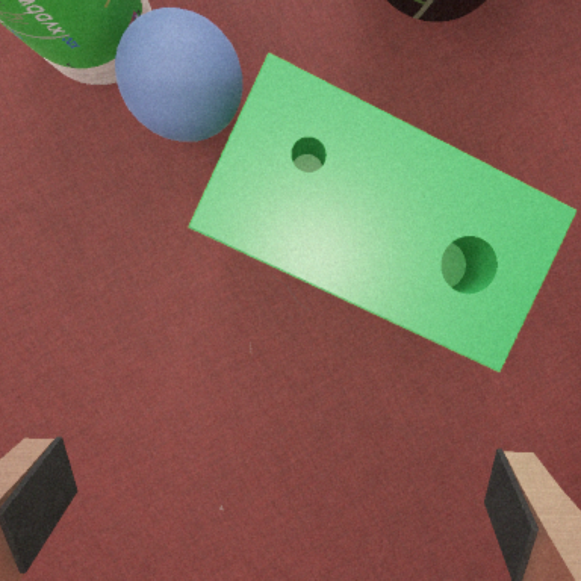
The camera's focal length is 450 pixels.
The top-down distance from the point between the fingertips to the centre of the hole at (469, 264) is 7 cm.
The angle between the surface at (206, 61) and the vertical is 54°.
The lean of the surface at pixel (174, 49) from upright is 81°.
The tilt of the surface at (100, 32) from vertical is 0°.
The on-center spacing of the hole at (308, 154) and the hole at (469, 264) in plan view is 6 cm.
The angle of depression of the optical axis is 87°.
